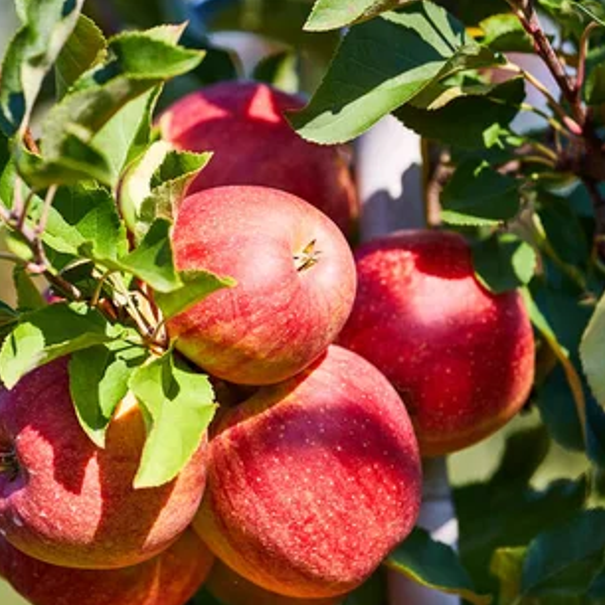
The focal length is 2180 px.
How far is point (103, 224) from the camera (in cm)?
58.2
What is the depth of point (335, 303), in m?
0.631
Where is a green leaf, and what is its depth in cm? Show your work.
Pixel: (384, 72)
Opposite edges: (295, 127), (459, 24)
Apparent span = √((459 − 295)² + (127 − 24)²) = 194 px
Physical span ≈ 5.8 cm
Distance from the camera = focal length × physical span / apparent span = 2180 × 5.8 / 194 = 65.2 cm
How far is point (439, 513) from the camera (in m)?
0.739
